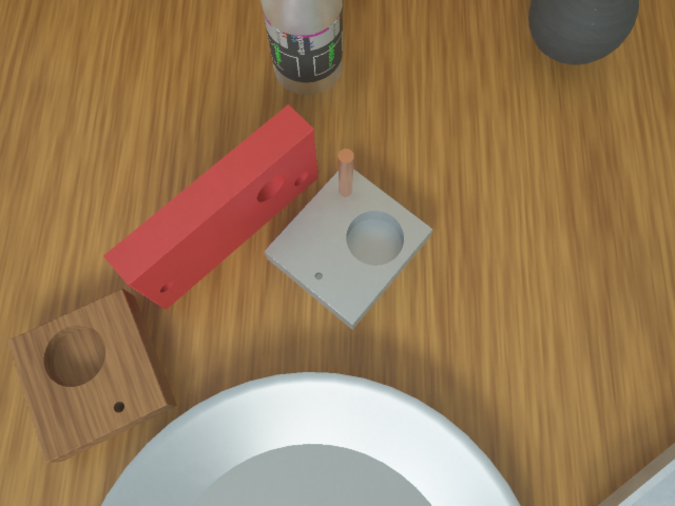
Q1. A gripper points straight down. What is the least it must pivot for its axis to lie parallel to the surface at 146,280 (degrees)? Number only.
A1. 0

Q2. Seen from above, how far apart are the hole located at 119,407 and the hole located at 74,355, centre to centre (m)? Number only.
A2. 0.040

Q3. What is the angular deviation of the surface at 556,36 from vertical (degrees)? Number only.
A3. 10

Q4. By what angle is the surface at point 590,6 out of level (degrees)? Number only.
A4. 37

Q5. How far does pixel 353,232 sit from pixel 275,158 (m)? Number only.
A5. 0.079

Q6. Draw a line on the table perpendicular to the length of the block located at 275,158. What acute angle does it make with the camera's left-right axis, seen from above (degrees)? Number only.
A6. 48

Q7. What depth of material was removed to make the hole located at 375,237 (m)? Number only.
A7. 0.014

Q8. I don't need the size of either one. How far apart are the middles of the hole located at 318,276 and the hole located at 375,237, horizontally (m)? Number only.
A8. 0.042

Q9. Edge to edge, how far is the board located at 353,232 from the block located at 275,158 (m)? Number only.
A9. 0.011

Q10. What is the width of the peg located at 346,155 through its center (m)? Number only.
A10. 0.009

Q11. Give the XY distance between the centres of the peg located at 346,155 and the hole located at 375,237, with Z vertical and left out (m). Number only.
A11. 0.036

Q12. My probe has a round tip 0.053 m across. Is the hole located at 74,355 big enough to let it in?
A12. No

